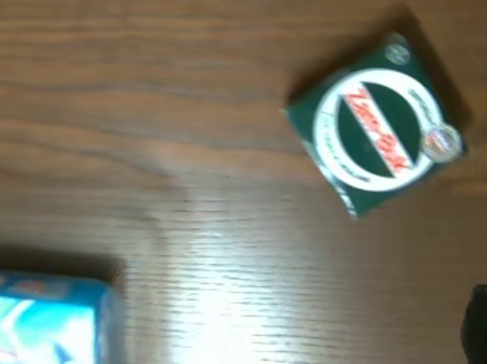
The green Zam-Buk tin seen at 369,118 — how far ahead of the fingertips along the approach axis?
Approximately 5.2 in.
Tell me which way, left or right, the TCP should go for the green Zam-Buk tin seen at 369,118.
Right.
